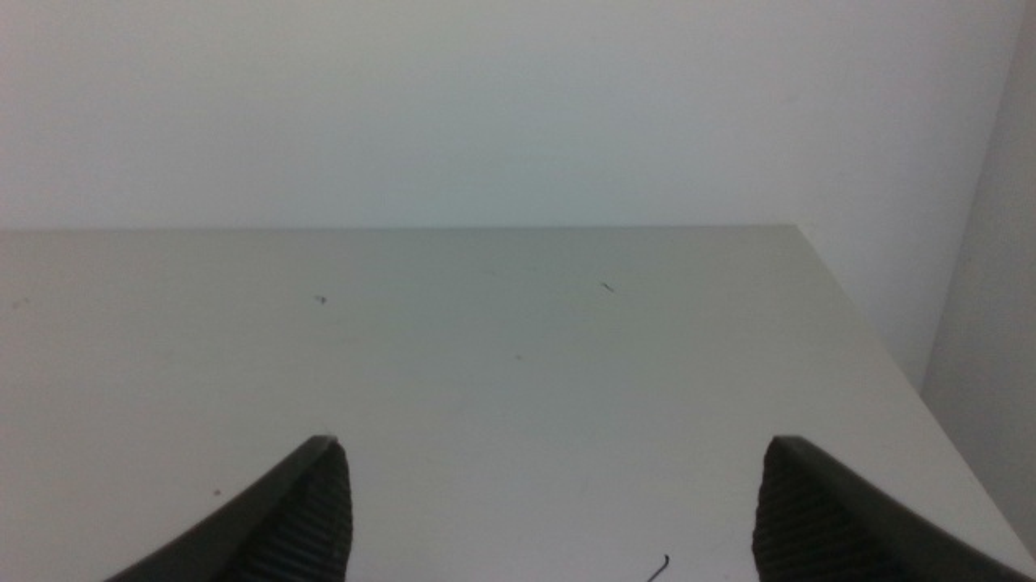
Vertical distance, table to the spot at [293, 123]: 9 cm.
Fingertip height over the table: 18 cm.
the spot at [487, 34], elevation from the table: 16 cm.
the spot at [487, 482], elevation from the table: 0 cm.
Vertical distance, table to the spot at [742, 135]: 8 cm.
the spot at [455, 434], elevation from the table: 0 cm.
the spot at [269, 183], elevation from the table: 3 cm.
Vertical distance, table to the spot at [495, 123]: 9 cm.
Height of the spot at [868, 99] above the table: 11 cm.
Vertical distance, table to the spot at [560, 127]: 9 cm.
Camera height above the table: 26 cm.
